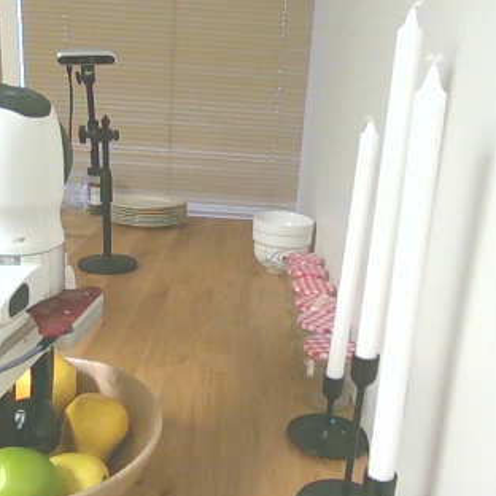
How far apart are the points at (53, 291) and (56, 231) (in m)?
0.055
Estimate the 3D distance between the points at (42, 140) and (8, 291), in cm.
12.6
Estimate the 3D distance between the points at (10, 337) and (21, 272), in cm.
6.5
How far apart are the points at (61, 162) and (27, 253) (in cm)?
8.3
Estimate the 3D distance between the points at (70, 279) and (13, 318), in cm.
13.0
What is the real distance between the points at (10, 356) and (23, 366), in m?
0.029
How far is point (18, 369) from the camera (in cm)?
57.2
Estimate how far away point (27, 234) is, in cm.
52.5
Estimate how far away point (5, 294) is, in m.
0.507
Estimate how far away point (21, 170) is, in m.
0.500
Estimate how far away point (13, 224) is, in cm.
51.8
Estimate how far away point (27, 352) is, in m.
0.585
